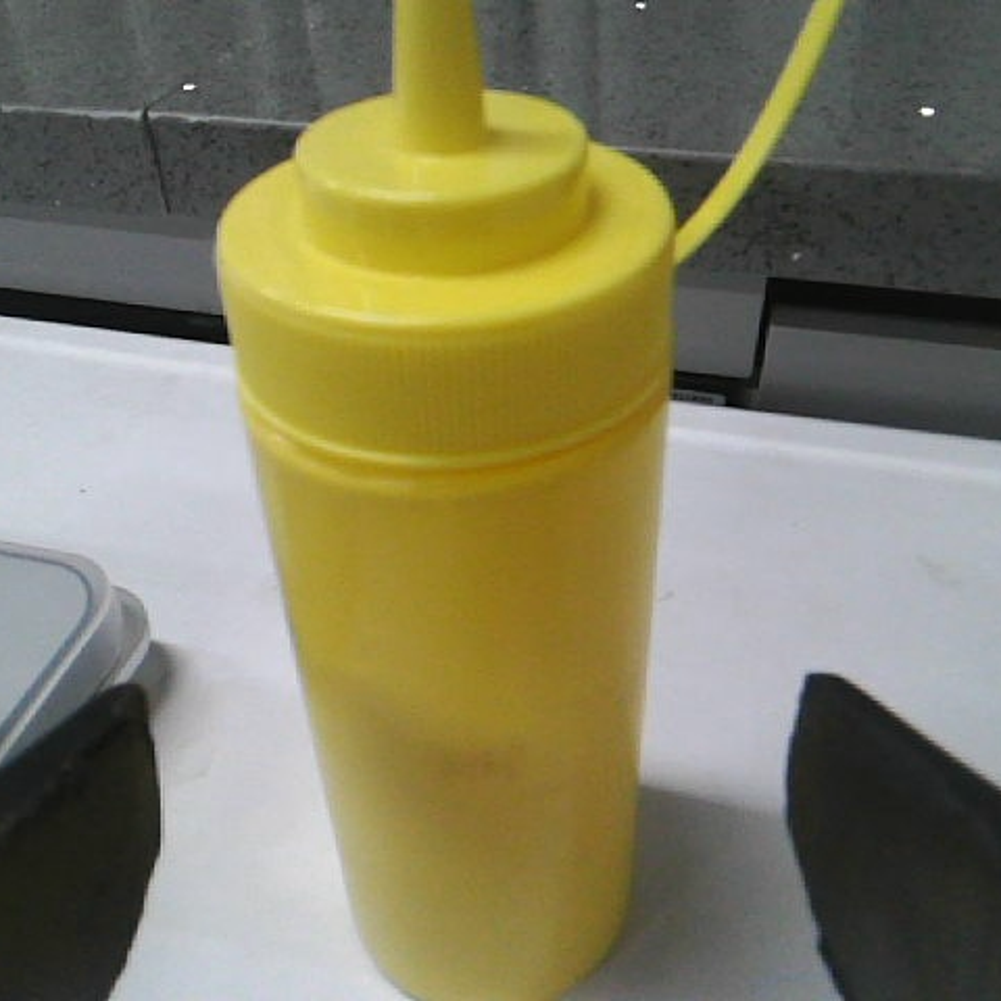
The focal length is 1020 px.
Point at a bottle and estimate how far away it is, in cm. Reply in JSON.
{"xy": [447, 280], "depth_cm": 12.1}
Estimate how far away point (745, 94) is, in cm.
36.3
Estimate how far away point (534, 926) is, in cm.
19.8
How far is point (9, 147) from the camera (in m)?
0.391
